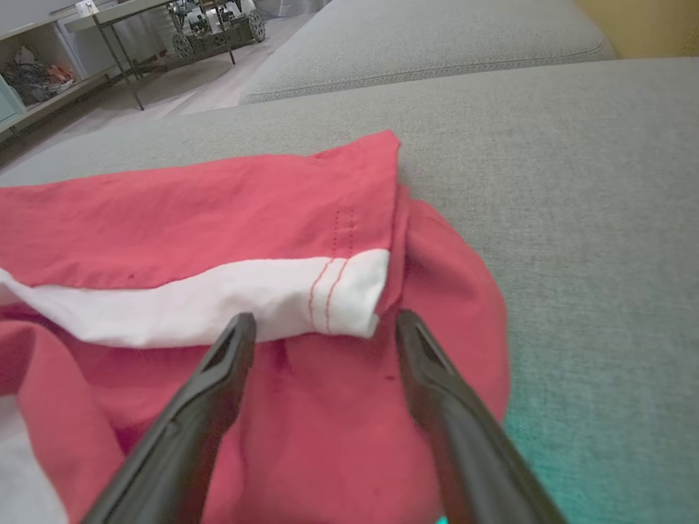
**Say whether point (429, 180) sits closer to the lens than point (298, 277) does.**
No

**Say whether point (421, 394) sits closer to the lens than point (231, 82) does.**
Yes

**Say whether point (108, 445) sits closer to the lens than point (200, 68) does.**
Yes

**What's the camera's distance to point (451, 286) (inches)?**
Approx. 4.4 in

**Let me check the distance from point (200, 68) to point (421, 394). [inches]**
Approx. 115.8 in

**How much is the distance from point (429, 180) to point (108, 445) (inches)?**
Approx. 7.0 in

